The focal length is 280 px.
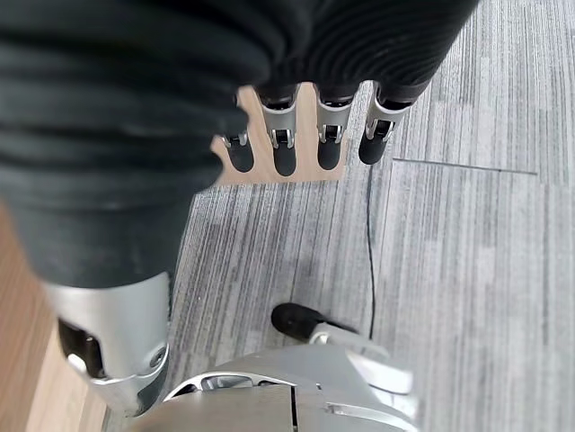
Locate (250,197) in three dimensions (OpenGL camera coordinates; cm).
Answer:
(-5.3, 7.4, -64.7)

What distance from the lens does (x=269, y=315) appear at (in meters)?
0.599

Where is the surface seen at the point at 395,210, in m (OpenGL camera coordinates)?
(0.263, 0.042, -0.610)

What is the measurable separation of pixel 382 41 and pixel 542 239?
0.722 meters

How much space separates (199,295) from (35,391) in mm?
359

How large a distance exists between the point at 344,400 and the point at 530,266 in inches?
23.98

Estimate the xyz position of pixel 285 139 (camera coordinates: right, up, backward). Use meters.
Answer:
(0.007, 0.053, -0.167)

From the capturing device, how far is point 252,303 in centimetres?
60.7

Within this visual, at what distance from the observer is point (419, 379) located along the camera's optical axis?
1.801 feet

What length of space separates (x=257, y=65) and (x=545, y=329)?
2.452 ft

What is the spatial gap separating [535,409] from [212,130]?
765 mm

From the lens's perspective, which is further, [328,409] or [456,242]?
[456,242]

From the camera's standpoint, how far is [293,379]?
0.652 feet

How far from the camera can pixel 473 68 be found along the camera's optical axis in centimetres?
64.6

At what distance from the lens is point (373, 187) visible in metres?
0.623

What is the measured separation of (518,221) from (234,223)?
59.4 centimetres

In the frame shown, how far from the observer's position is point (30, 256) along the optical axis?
2.38 inches

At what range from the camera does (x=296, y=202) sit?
2.081 feet

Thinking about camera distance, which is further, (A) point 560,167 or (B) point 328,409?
(A) point 560,167

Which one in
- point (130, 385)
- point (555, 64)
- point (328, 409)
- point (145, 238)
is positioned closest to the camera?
point (145, 238)

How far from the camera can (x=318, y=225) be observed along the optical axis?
2.036ft

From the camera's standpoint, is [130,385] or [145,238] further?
[130,385]

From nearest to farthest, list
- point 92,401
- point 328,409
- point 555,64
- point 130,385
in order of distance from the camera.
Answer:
1. point 130,385
2. point 328,409
3. point 92,401
4. point 555,64
